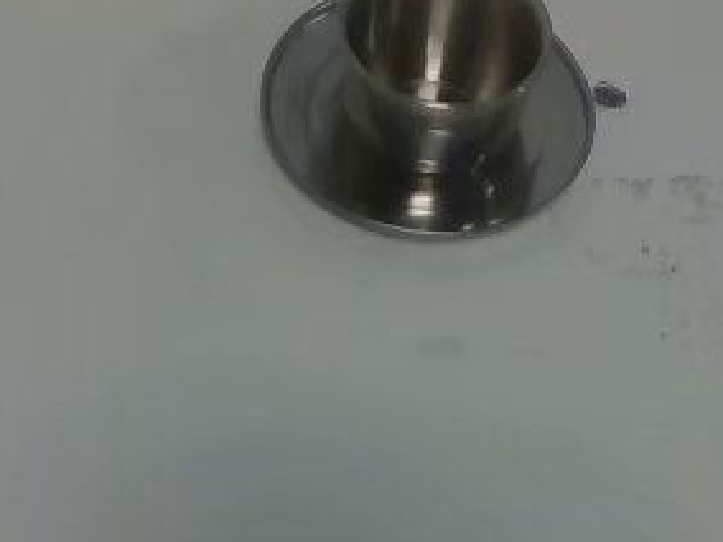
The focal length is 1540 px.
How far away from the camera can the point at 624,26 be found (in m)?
0.43

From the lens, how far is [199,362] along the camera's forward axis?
0.35 metres

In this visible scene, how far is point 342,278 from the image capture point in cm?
37.0

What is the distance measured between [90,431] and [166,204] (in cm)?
6.8

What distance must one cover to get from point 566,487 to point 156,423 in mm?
92

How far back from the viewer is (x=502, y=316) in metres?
0.37

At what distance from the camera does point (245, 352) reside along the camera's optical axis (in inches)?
13.92

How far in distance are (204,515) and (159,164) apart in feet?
0.34

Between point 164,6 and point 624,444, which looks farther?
point 164,6

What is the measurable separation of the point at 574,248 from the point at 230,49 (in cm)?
10.8

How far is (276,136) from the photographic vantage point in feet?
1.28

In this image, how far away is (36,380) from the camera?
344 millimetres

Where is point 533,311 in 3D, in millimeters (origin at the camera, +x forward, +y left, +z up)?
(368, -41, -10)

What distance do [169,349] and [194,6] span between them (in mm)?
116

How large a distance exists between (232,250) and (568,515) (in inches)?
4.08

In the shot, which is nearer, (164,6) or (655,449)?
(655,449)

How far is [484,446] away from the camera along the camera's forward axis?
342 millimetres

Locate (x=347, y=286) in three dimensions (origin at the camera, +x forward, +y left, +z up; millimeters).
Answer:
(368, 3, -4)

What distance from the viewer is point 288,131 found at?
0.39 meters

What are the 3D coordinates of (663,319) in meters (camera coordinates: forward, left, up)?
(0.370, -0.072, -0.012)
